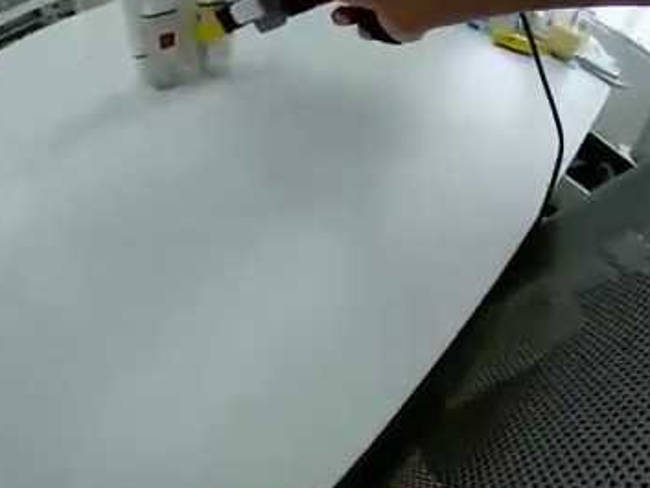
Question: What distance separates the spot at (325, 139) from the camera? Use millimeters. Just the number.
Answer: 291

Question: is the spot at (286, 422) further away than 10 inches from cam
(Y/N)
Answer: N

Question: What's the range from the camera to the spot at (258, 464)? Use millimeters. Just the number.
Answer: 130

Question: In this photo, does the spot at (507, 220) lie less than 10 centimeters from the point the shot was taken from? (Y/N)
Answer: N

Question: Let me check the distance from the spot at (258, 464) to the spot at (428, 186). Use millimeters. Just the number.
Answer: 207

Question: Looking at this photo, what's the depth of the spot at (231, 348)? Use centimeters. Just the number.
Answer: 16.4

